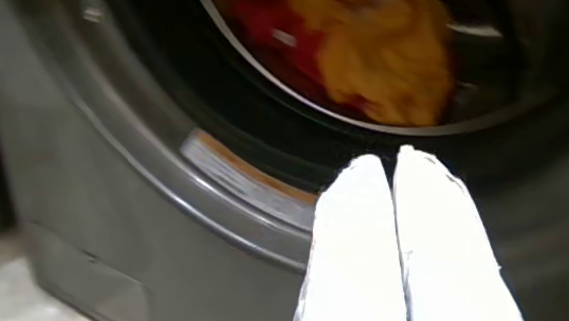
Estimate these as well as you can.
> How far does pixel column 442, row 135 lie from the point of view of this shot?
About 597 millimeters.
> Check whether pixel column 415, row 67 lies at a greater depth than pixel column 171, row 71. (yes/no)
yes
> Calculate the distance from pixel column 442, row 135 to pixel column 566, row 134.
Estimated: 144 millimeters.
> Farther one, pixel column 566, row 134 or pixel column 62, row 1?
That would be pixel column 62, row 1.
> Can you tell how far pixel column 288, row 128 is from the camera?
I'd estimate 616 millimeters.
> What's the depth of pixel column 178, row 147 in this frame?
625 millimeters or so.
